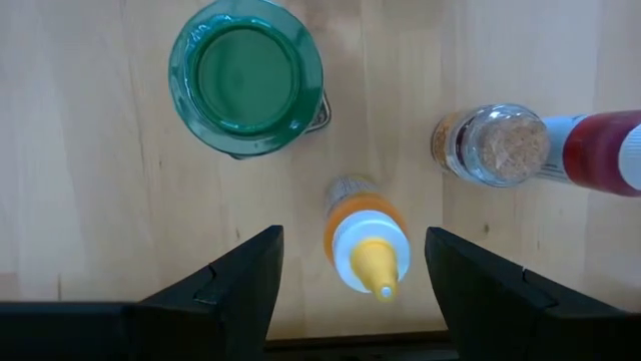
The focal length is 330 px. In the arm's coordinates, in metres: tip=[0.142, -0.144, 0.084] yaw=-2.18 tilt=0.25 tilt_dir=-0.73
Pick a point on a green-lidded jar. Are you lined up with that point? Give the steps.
Green-lidded jar: at (245, 65)
Where the gripper would land: (353, 240)
Offset right in the picture: about -0.032 m
Offset up in the picture: about 0.053 m
Picture right, in the arm's axes = (cos(yaw), sin(yaw)) = (cos(-2.18), sin(-2.18)) = (-0.572, -0.820)
Picture up, in the arm's axes = (-sin(yaw), cos(yaw)) = (0.820, -0.572)
Move = offset right * picture right + offset up * picture up = -0.032 * (-0.572, -0.820) + 0.053 * (0.820, -0.572) = (0.062, -0.004) m
Goal = tip + move = (0.142, -0.144) + (0.062, -0.004) = (0.204, -0.148) m
Distance to move = sqrt(0.062^2 + (-0.004)^2) = 0.062 m
Lined up (within 0.02 m)? 0.062 >= 0.02, so no
